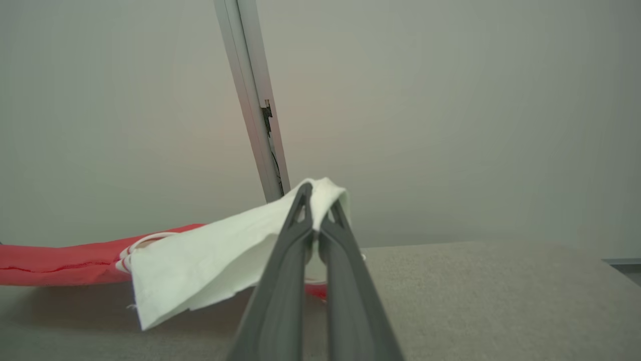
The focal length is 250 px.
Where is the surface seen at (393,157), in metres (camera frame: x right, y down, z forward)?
(0.150, -0.041, 0.500)

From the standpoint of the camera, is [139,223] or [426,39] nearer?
[426,39]

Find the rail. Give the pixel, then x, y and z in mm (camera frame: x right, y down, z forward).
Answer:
(253, 101), at (-129, -148, 475)

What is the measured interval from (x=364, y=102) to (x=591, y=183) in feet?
1.70

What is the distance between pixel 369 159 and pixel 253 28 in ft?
1.05

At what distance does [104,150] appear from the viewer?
1.752 ft

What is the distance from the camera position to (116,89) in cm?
47.3

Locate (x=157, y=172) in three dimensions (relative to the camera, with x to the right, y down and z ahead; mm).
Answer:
(-369, -12, 551)

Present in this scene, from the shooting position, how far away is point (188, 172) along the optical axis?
0.55m

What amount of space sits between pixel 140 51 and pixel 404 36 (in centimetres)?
47.4

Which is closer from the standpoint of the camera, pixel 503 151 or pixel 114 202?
pixel 503 151

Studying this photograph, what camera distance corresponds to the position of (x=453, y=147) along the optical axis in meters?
0.48

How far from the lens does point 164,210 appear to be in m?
0.60

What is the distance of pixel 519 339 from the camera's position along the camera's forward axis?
20.9 cm

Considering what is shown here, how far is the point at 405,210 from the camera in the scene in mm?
554

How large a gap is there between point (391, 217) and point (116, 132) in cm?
63.4

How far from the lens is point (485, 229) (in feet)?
1.84

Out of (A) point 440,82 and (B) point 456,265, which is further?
(A) point 440,82
